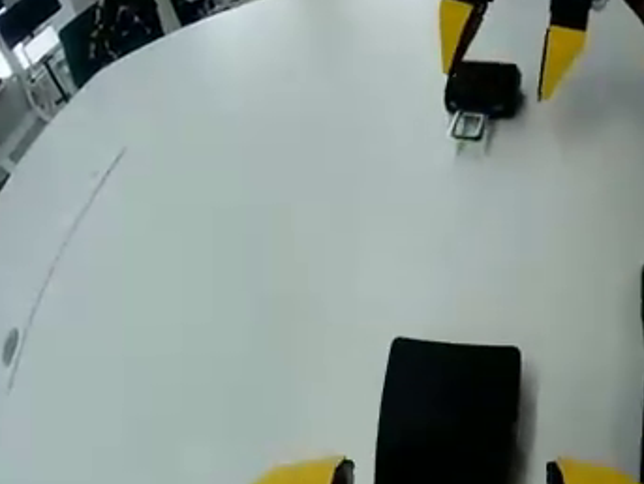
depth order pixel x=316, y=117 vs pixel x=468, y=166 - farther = Pixel x=316, y=117
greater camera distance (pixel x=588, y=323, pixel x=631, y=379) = Pixel x=588, y=323
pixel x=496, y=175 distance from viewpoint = 8 in
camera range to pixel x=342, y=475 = 4 in
